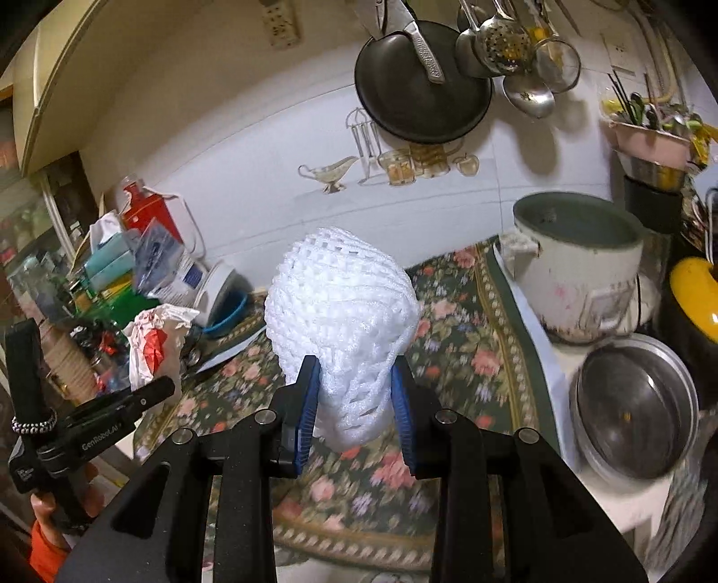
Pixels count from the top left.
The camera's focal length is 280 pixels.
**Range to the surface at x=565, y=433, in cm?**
23.7

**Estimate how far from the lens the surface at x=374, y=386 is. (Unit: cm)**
11.3

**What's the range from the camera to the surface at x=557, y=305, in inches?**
12.4

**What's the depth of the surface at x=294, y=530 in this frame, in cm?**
24.8

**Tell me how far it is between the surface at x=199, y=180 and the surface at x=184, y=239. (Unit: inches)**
7.8

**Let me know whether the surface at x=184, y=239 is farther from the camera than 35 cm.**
Yes.

